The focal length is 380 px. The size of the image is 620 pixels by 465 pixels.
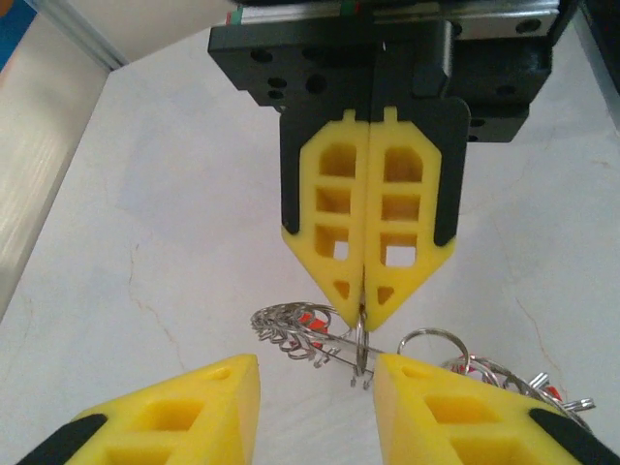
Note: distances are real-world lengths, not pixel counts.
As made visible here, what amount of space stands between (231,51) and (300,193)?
48 mm

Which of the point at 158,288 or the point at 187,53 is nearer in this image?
the point at 158,288

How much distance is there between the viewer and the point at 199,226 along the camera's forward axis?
16.70 inches

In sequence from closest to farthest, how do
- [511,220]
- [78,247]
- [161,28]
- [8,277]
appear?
[511,220], [78,247], [8,277], [161,28]

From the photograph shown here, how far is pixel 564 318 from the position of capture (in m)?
0.240

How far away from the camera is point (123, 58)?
77.0 cm

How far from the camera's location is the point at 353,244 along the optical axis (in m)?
0.113

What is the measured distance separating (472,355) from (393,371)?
204mm

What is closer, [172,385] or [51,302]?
[172,385]

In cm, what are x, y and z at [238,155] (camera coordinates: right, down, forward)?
(-8.5, -9.0, 45.1)

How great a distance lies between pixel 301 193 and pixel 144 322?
0.343m

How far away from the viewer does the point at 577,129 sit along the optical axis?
0.291 meters

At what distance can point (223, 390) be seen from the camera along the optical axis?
7.3 cm

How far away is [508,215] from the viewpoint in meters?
0.284

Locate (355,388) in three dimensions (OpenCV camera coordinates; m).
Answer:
(0.032, 0.113, 0.275)

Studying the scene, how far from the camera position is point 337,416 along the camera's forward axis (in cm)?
27.1

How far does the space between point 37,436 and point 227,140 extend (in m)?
0.376
